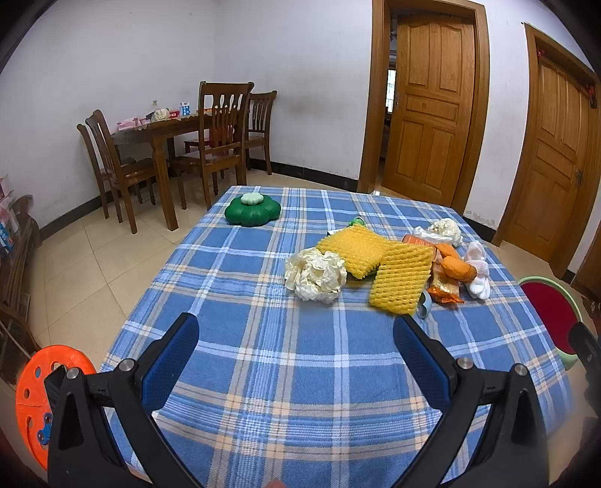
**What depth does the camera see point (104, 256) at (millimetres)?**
1128

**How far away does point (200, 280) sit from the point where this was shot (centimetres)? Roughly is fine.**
26

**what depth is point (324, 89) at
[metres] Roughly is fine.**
1.69

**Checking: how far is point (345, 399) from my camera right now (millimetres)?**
152

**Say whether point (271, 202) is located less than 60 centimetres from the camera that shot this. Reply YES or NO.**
YES.

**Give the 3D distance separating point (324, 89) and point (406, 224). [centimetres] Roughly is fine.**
188

